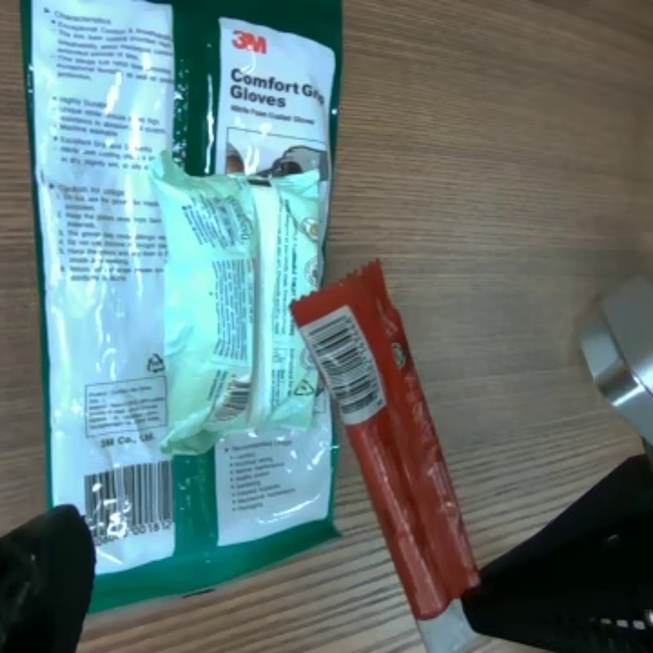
Query: how far do I still have to push forward to be even with the green packet located at x=240, y=218
In centimeters, please. Round it. Digits only.
Result: 15
Query: From the jaws, how far left or right is the green packet located at x=240, y=218, in centimeters? Round it.
Result: 5 left
Query: how far r the fingers from the white barcode label located at x=332, y=334
In centimeters, please. Round it. Digits only.
Result: 8
